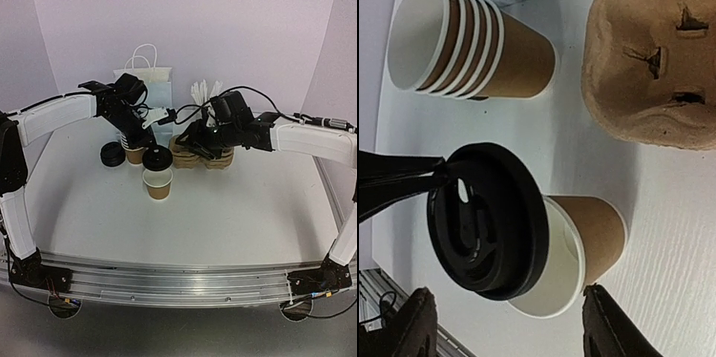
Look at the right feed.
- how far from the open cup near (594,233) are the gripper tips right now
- 12.7 centimeters.
